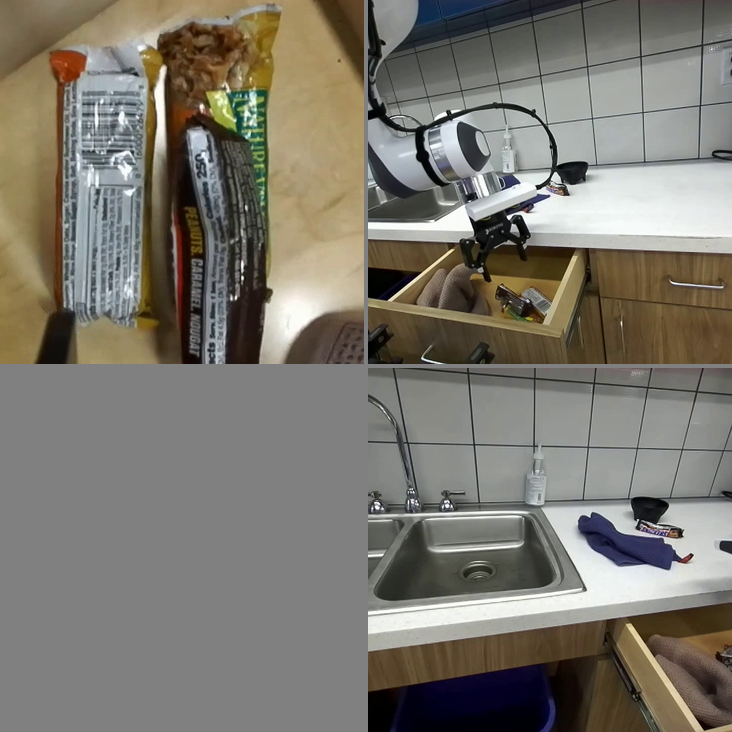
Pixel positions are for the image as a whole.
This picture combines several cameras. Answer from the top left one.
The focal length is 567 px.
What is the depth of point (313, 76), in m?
0.251
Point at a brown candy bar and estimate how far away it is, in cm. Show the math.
Pixel: (221, 282)
Opposite edges: (175, 273), (264, 266)
Apparent size = √((264 − 175)² + (273 − 266)²) = 89 px
True size ≈ 3.5 cm
Distance = focal length × true size ÷ apparent size = 567 × 3.5 ÷ 89 = 22.3 cm
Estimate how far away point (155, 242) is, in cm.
26.2
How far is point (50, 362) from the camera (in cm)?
12.6
